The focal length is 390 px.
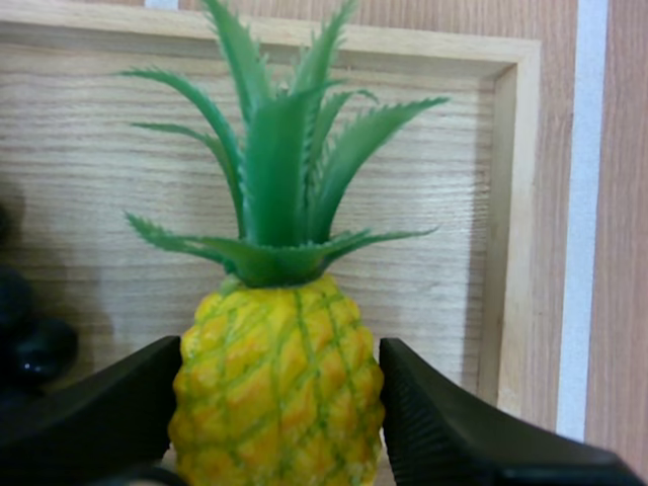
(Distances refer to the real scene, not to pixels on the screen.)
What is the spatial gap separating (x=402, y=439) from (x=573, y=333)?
4.13 inches

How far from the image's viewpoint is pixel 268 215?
0.309ft

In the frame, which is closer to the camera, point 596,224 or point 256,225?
point 256,225

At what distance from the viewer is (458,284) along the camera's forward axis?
144 mm

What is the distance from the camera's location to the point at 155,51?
0.426ft

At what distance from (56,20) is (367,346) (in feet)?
0.44

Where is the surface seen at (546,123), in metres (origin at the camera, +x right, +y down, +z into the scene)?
(0.086, -0.049, 0.152)

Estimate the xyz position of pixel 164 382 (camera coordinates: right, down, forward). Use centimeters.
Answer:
(-4.3, 3.6, 10.3)

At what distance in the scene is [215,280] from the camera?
0.457 feet

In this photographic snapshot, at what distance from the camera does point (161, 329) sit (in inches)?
5.47

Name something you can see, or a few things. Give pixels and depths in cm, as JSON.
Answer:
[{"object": "pineapple", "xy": [279, 375], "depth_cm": 8.7}, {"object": "grapes", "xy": [30, 339], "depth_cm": 11.7}]

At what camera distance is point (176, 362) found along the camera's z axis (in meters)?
0.11

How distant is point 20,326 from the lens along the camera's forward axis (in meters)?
0.12

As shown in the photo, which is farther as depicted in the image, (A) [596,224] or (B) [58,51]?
(A) [596,224]

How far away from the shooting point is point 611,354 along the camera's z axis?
158mm

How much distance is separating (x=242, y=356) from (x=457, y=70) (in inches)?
4.55

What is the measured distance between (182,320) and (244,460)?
0.07 metres
